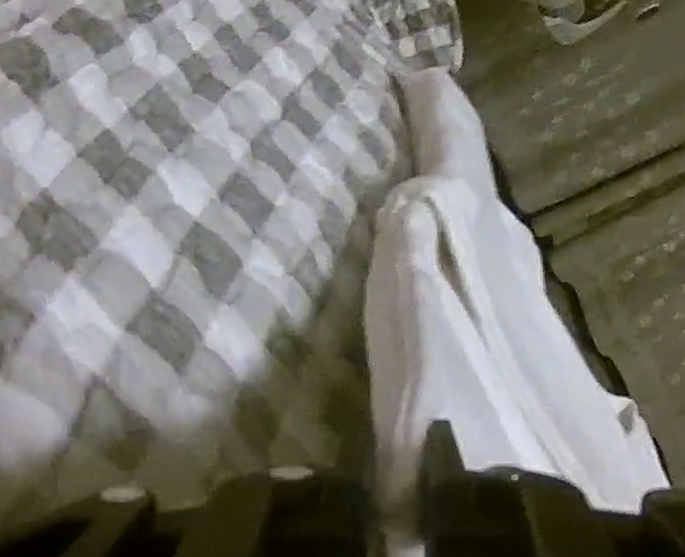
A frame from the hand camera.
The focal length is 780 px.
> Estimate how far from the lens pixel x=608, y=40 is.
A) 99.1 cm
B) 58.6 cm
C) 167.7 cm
C
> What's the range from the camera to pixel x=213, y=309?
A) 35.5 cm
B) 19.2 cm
B
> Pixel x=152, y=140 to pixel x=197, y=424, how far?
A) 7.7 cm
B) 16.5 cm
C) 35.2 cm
A
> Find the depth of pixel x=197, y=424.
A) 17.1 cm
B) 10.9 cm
A
